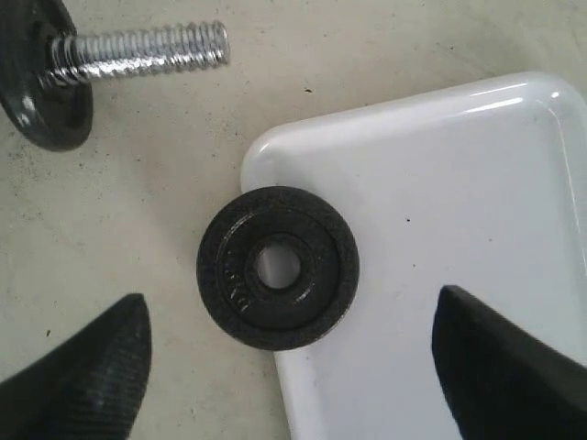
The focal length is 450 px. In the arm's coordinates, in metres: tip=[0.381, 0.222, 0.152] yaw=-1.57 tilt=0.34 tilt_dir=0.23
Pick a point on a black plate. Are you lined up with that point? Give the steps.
Black plate: at (277, 268)
Spot straight below the gripper: (305, 252)
Gap right in the picture ≈ -0.016 m
Gap up in the picture ≈ -0.010 m
Picture right, in the arm's axes = (cos(yaw), sin(yaw)) = (cos(-1.57), sin(-1.57)) = (0.001, -1.000)
Picture up, in the arm's axes = (-sin(yaw), cos(yaw)) = (1.000, 0.001)
Move = gap right × picture right + gap up × picture up = -0.016 × (0.001, -1.000) + (-0.010) × (1.000, 0.001) = (-0.010, 0.016) m
Target = tip + move = (0.381, 0.222) + (-0.010, 0.016) = (0.371, 0.238) m
Length of the move = √((-0.010)² + 0.016²) = 0.019 m
Lined up (within 0.02 m)? 0.019 < 0.02, so yes
